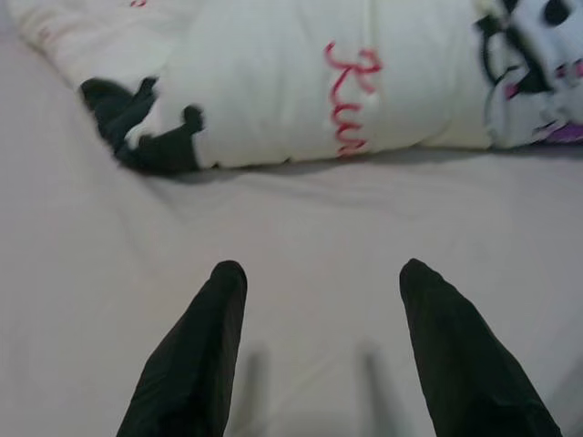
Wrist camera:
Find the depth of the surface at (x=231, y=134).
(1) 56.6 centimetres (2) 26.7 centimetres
(2)
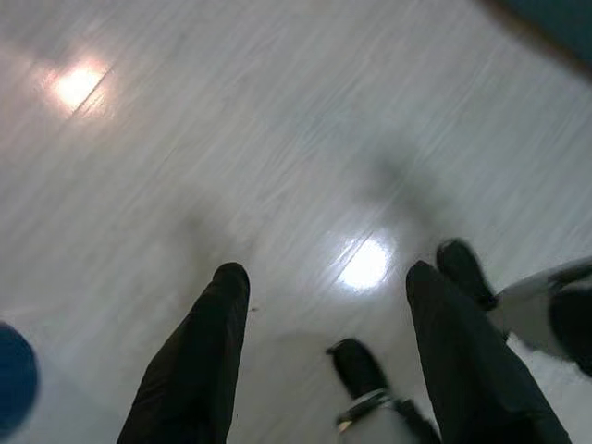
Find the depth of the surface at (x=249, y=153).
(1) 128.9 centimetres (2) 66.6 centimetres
(2)
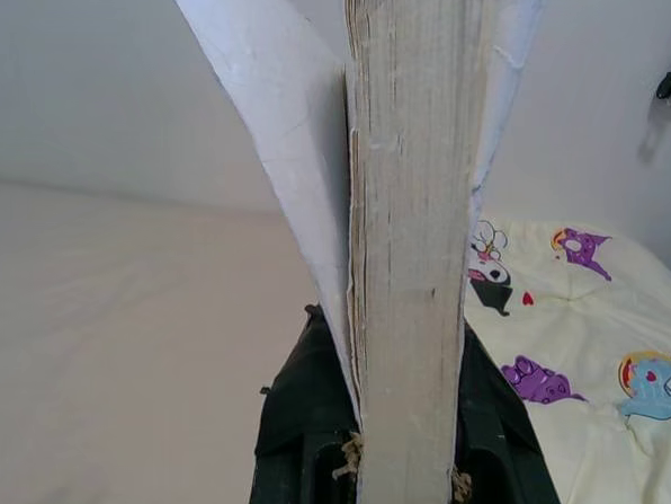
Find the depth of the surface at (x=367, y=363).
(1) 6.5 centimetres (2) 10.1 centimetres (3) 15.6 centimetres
(1)
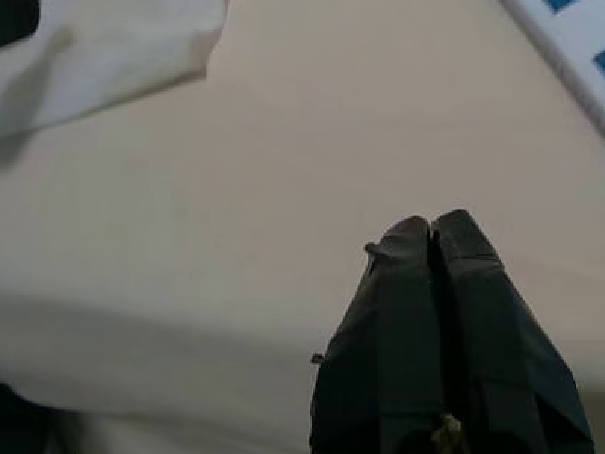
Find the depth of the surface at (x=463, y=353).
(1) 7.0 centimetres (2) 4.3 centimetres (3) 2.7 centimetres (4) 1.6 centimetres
(1)
